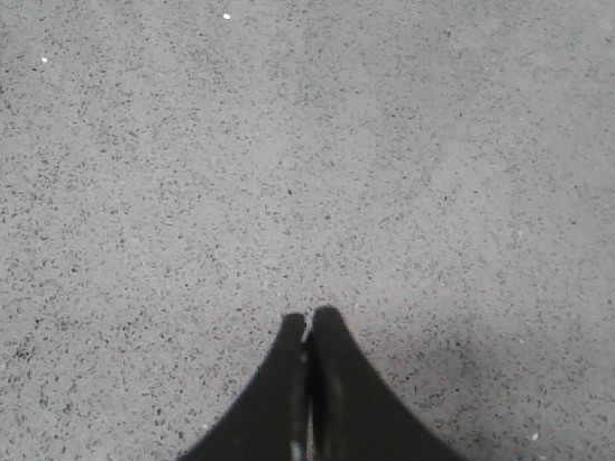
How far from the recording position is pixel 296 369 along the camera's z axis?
0.09 m

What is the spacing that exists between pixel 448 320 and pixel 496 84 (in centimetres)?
17.6

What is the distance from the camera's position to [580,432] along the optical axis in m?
0.28

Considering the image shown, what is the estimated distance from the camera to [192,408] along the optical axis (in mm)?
270

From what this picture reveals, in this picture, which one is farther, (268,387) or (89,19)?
(89,19)

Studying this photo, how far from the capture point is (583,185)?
0.35m

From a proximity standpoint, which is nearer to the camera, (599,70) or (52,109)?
(52,109)

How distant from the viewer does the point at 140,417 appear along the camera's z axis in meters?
0.27

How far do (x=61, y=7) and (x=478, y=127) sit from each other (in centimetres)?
29.1

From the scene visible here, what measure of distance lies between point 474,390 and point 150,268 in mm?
180

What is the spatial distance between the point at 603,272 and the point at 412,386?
137mm

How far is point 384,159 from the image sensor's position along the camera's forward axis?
0.34 m

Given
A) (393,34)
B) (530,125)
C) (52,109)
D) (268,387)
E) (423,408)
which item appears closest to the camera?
(268,387)

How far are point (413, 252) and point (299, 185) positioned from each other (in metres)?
0.08

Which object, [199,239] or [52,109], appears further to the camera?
[52,109]

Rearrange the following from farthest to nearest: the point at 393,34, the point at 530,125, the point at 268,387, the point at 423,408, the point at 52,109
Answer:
the point at 393,34 > the point at 530,125 > the point at 52,109 > the point at 423,408 > the point at 268,387

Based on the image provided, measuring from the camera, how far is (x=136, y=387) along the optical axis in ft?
0.89

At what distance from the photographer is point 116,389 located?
270mm

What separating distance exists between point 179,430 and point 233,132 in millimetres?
172

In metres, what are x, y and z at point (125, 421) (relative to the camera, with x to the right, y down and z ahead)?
(-0.085, 0.089, 0.265)

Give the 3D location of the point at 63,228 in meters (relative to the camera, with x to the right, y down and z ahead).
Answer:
(-0.132, -0.001, 0.302)

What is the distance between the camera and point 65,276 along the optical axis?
0.29 m

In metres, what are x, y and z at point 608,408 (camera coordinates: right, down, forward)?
(0.155, 0.092, 0.292)
